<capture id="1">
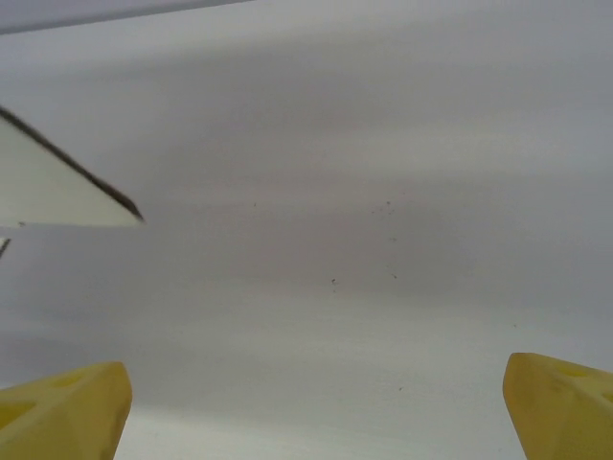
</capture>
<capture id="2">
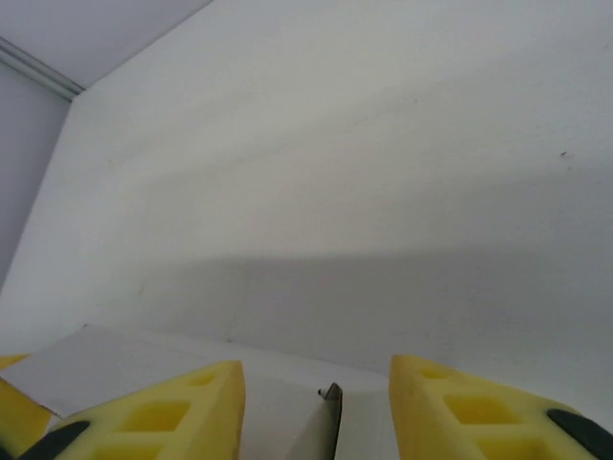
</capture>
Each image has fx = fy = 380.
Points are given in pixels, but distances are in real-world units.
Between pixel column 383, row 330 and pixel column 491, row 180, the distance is 3.8 inches.
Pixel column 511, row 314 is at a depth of 6.7 inches.
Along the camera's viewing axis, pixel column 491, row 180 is 7.7 inches out.
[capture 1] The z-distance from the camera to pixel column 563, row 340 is 8.9 inches.
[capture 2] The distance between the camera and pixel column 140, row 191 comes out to 16.0 inches.
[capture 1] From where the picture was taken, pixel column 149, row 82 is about 15.9 inches away.
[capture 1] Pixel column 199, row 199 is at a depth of 12.8 inches.
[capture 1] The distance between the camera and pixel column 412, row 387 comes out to 9.2 inches.
